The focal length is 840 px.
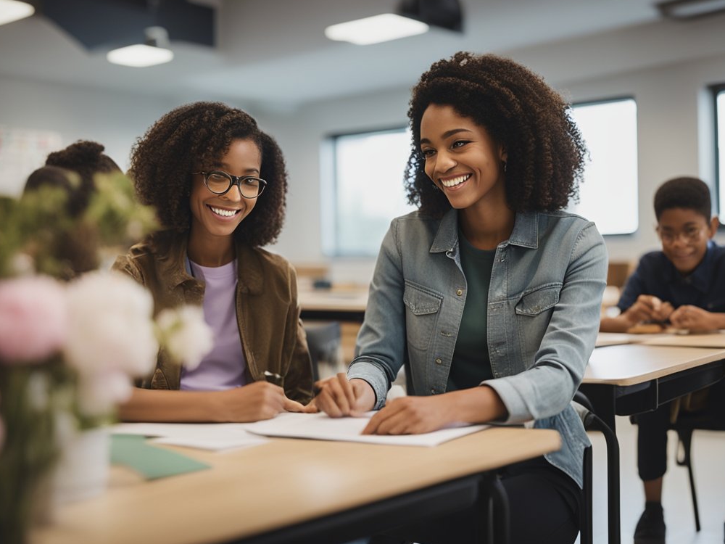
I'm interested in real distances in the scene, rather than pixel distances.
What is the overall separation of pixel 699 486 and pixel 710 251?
1250 millimetres

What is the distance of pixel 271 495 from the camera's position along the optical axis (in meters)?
0.92

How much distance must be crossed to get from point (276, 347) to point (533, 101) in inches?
31.9

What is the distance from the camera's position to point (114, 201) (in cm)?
80

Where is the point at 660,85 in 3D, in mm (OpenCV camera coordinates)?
(2427, -1512, 6773)

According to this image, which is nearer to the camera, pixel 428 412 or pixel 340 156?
pixel 428 412

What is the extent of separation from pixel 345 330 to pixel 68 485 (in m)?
3.56

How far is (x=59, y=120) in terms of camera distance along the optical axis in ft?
26.6

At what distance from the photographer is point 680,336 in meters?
2.81

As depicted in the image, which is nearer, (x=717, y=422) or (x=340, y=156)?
(x=717, y=422)

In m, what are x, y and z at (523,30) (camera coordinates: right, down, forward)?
(1.28, -1.92, 6.63)

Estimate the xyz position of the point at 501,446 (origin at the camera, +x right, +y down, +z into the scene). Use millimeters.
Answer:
(194, 244, 1168)

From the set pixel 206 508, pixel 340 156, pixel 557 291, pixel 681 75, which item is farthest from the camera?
pixel 340 156

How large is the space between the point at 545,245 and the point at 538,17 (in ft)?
16.5

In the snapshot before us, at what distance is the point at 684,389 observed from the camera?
2.14 metres

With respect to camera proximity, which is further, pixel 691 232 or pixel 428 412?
pixel 691 232

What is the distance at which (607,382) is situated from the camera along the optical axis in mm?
1811

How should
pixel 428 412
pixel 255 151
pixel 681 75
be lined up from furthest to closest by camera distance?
pixel 681 75 > pixel 255 151 > pixel 428 412

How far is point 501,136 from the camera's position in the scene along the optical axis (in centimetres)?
177

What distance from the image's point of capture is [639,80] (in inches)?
272

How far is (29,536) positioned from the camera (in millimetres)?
747

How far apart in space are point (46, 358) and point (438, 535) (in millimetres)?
941

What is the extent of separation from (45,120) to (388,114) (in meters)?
3.38
